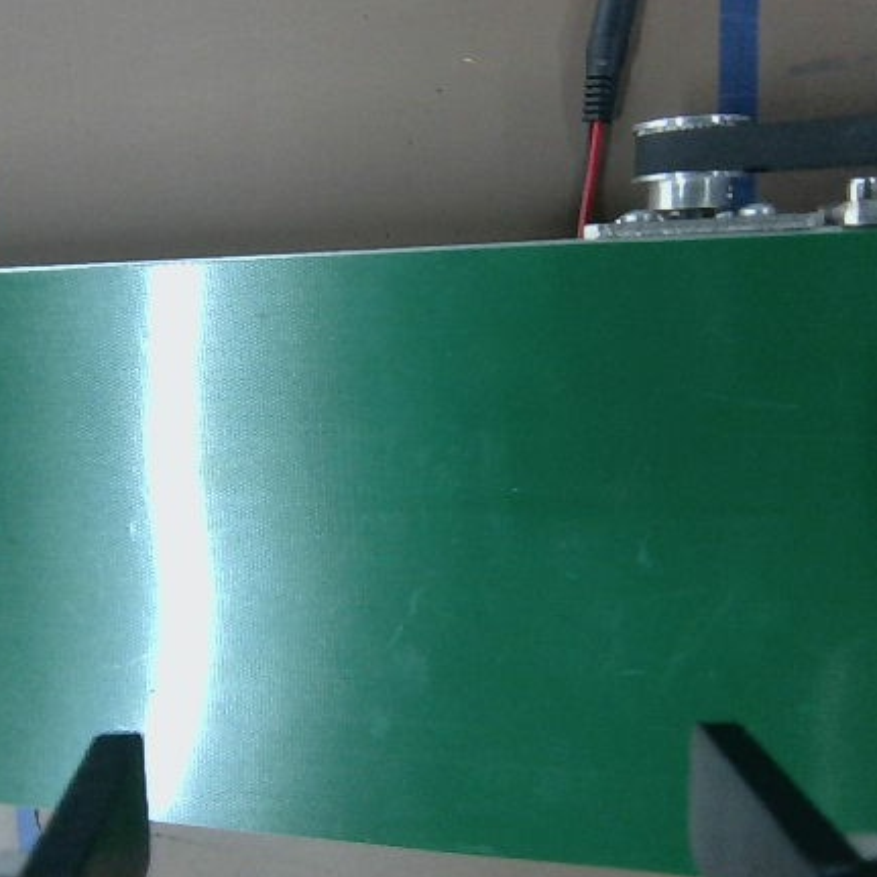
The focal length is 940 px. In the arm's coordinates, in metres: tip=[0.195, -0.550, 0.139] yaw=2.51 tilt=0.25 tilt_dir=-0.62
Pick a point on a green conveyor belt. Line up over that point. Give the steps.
Green conveyor belt: pixel (416, 538)
Spot straight below the gripper: (468, 616)
Error right in the image ≈ -0.013 m
Error up in the image ≈ 0.019 m
Image right, in the arm's axes = (cos(yaw), sin(yaw)) = (cos(2.51), sin(2.51)) = (-0.807, 0.590)
Image up, in the arm's axes = (-sin(yaw), cos(yaw)) = (-0.590, -0.807)
Move = error right * image right + error up * image up = -0.013 * (-0.807, 0.590) + 0.019 * (-0.590, -0.807) = (-0.001, -0.023) m
Goal = tip + move = (0.195, -0.550) + (-0.001, -0.023) = (0.194, -0.573) m
Distance to move = sqrt((-0.001)^2 + (-0.023)^2) = 0.023 m
Lined up before the move (within 0.02 m)? 0.023 >= 0.02, so no
